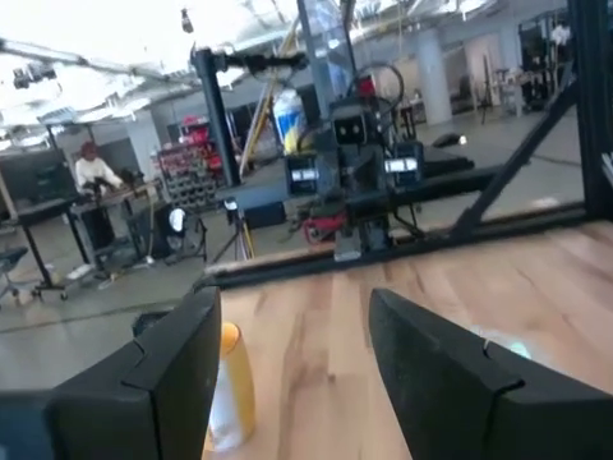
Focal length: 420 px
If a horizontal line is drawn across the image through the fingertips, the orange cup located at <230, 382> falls below it.
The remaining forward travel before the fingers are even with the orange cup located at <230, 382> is 22 cm.
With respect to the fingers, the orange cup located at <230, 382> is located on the left.
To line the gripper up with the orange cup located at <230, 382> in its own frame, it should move 4 cm left and 21 cm down.
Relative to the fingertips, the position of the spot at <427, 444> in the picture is lower.
